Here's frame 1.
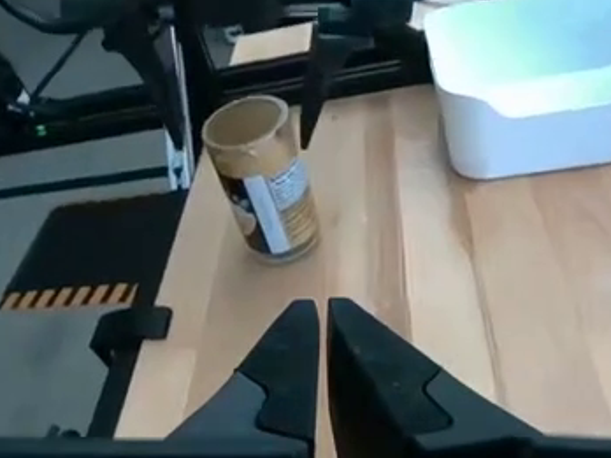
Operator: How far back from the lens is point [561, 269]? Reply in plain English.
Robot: Point [561, 269] appears at a camera distance of 365 mm.
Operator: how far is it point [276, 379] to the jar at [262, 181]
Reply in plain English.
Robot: Taking depth into account, point [276, 379] and the jar at [262, 181] are 294 mm apart.
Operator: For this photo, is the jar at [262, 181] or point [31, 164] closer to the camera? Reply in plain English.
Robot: From the camera's viewpoint, the closer of the jar at [262, 181] and point [31, 164] is the jar at [262, 181].
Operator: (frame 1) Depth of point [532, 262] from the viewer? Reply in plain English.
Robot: The range from the camera to point [532, 262] is 374 mm.
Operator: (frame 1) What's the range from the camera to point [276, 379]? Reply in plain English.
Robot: Measured from the camera, point [276, 379] is 71 mm away.
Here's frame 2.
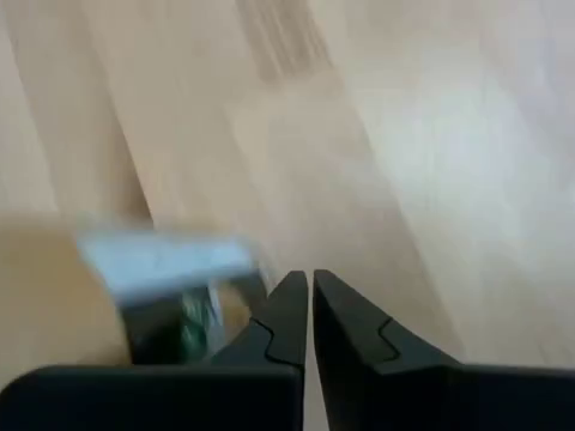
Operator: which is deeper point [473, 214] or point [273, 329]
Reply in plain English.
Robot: Comparing how far point [473, 214] and point [273, 329] are from the camera, the farther is point [473, 214].
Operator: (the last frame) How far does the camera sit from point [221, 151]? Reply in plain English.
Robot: The camera is separated from point [221, 151] by 157 mm.
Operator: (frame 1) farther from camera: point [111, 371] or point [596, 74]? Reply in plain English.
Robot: Of point [111, 371] and point [596, 74], the one sitting further away is point [596, 74].
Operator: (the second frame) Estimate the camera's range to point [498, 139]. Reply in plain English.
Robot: The distance from the camera to point [498, 139] is 128 mm.
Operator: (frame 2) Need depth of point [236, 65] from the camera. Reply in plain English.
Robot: From where the picture was taken, point [236, 65] is about 158 mm away.
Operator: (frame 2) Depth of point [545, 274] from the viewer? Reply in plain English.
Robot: The camera is separated from point [545, 274] by 122 mm.
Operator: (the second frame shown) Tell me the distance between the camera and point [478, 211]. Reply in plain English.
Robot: The picture puts point [478, 211] at a depth of 129 mm.
